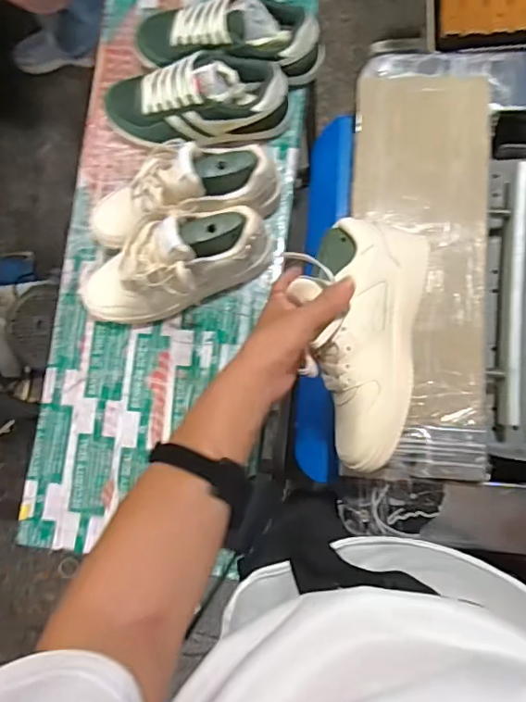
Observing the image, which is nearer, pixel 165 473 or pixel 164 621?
pixel 164 621

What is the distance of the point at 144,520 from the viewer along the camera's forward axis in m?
0.41

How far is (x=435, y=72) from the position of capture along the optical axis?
66.8 cm

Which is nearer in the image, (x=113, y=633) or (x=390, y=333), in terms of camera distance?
(x=113, y=633)

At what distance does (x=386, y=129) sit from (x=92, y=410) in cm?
53.8

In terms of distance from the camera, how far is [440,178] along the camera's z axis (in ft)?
2.15

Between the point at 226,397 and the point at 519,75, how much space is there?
54.4 centimetres

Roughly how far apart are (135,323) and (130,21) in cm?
45.2

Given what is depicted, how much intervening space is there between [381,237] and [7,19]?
1.46m

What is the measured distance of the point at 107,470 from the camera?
0.75 meters

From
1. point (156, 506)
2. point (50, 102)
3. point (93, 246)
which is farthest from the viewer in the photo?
point (50, 102)

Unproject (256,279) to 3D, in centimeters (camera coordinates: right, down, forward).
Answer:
(-0.8, -9.9, 74.6)

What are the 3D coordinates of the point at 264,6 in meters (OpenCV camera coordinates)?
(0.002, -0.448, 0.704)

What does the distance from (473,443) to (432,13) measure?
27.32 inches

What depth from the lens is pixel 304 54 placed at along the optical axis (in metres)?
0.69

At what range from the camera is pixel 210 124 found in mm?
719

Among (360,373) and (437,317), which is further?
(437,317)

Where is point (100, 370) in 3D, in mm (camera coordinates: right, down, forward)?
(-228, 28, 759)

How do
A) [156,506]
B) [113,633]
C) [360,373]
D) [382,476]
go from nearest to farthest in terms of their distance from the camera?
[113,633]
[156,506]
[360,373]
[382,476]

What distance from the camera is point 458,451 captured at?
593mm

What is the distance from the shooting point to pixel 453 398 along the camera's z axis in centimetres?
62.0

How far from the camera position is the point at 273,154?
75.5 centimetres

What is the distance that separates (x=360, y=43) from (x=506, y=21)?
73.6 cm
